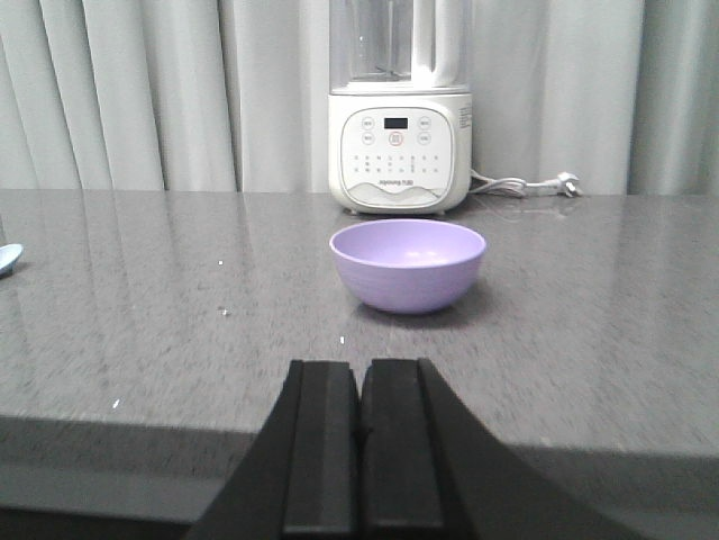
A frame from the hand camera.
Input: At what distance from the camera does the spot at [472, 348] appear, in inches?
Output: The camera is 16.3 inches from the spot at [472, 348].
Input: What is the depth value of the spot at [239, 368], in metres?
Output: That's 0.396 metres.
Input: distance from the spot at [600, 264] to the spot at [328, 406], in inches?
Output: That's roughly 21.4 inches.
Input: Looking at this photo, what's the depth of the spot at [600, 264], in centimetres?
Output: About 57.8 centimetres.
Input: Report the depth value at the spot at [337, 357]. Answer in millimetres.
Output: 404 millimetres, roughly.
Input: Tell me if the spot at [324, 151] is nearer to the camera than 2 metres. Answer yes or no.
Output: yes
